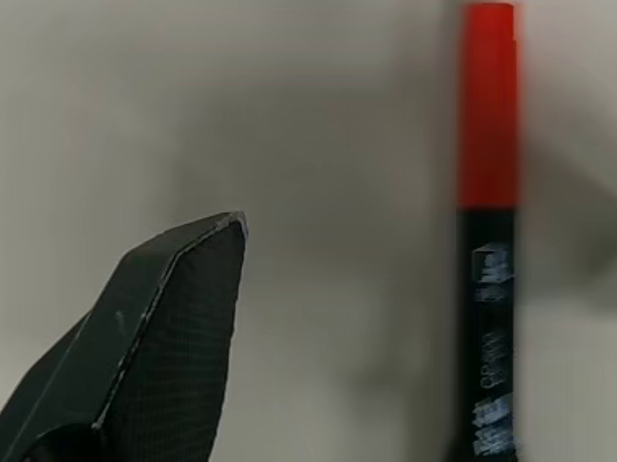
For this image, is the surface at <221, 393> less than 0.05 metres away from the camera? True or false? False.
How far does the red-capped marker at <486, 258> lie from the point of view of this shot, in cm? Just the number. 9.9
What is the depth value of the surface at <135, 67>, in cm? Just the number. 11.0
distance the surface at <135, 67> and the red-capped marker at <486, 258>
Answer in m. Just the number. 0.066
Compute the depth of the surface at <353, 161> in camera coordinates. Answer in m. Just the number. 0.105
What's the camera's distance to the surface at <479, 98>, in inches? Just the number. 3.9
